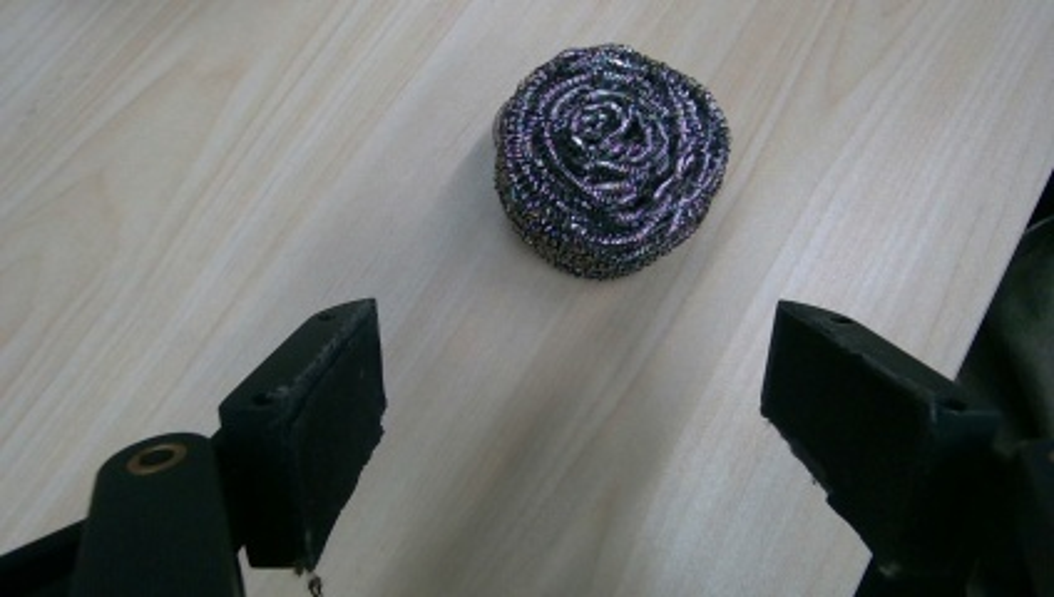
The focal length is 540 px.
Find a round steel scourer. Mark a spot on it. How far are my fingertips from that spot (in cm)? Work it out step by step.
Where the fingertips would meet: at (573, 334), depth ≈ 11.4 cm
Round steel scourer: at (612, 138), depth ≈ 12.5 cm
Ahead = object depth - fingertip depth = 12.5 - 11.4 = 1.1 cm
Right of the fingertips ≈ 1.0 cm
Down from the fingertips ≈ -4.5 cm
Total distance = sqrt(ahead^2 + right^2 + down^2) = sqrt(1.1^2 + 1.0^2 + (-4.5)^2) = 4.7 cm
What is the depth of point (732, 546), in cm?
14.6
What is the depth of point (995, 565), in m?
0.063
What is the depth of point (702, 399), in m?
0.153
